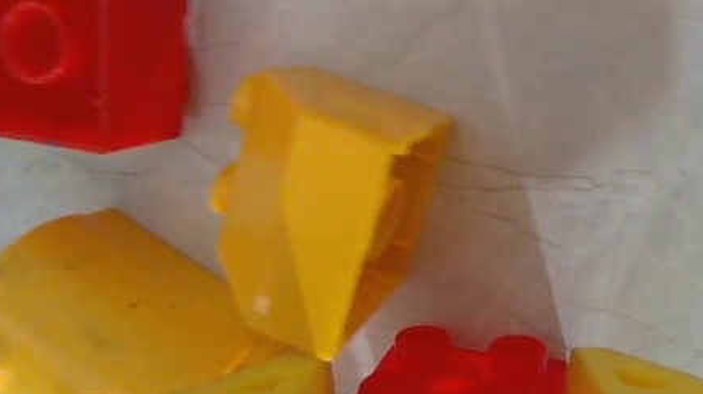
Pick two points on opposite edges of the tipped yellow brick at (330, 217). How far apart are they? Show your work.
Real span ≈ 3.6 cm
Edge pixels: (217, 180), (412, 245)
Span in the image = √((412 - 217)² + (245 - 180)²) = 206 px
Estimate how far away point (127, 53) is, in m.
0.099
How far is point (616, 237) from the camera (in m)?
0.102
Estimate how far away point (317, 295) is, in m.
0.082
